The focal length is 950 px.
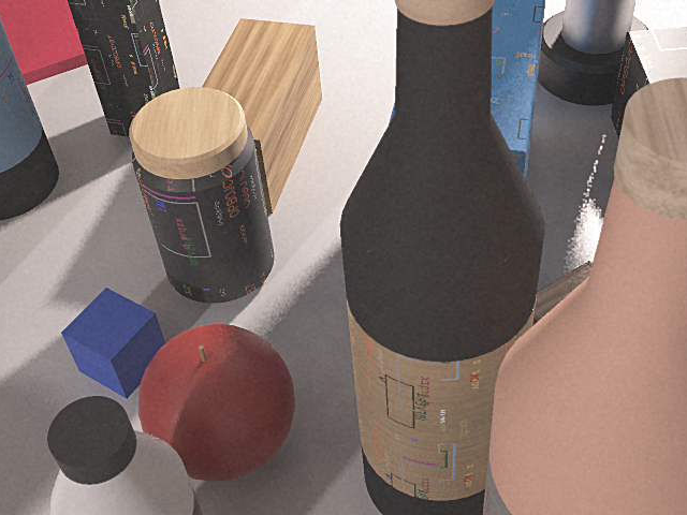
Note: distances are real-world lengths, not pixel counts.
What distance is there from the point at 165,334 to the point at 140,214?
0.11 metres

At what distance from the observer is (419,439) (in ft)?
1.32

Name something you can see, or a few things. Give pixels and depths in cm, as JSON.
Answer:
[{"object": "bottle", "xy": [637, 330], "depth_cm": 24.9}, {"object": "cube", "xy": [114, 341], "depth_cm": 51.8}, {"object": "jar", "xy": [203, 193], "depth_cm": 50.5}]

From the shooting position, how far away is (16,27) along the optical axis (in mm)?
791

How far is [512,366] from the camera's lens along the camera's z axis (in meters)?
0.30

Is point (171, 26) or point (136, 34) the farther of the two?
point (171, 26)

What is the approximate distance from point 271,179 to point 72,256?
139mm

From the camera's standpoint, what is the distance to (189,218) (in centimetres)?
51.8

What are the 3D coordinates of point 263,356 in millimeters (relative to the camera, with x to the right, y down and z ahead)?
(-40, 49, 471)

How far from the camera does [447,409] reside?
0.38 meters

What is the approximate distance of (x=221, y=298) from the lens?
22.44 inches

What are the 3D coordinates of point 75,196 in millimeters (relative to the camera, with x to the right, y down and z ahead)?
(-185, -42, 652)

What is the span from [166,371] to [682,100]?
30.6 centimetres

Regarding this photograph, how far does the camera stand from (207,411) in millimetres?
449

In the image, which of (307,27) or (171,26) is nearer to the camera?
(307,27)

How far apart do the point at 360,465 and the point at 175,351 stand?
0.380ft

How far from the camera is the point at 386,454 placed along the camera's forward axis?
42.8 cm

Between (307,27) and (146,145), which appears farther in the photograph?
(307,27)
